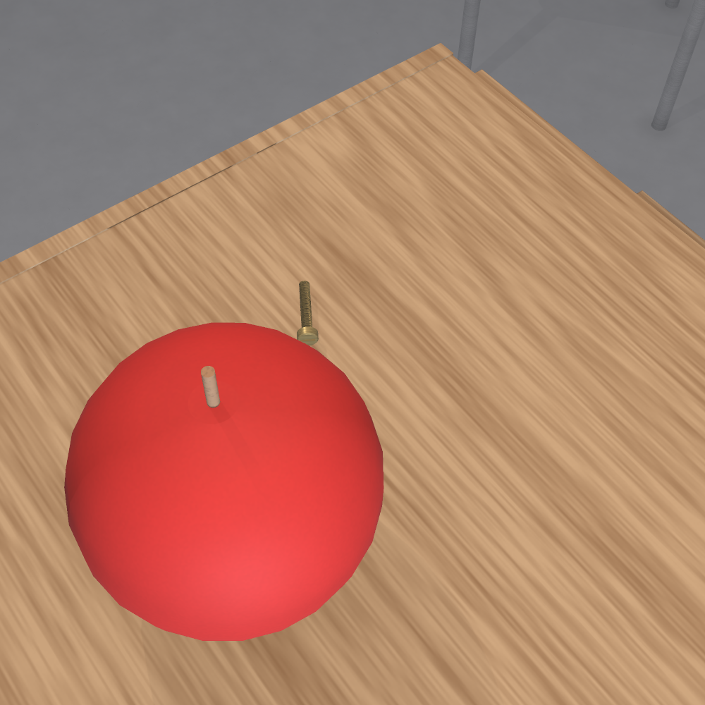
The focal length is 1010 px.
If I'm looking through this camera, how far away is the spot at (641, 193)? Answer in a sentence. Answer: The depth is 0.507 m.
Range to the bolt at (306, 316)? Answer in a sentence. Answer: I'd estimate 0.269 m.
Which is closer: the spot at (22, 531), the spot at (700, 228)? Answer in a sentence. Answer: It's the spot at (22, 531).
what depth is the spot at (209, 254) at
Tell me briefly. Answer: 0.286 m or so.
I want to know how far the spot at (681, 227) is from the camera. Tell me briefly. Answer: About 0.495 m.
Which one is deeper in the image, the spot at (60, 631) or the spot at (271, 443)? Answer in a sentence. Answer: The farther one is the spot at (60, 631).
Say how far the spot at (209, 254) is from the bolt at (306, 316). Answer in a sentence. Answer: My estimate is 0.038 m.
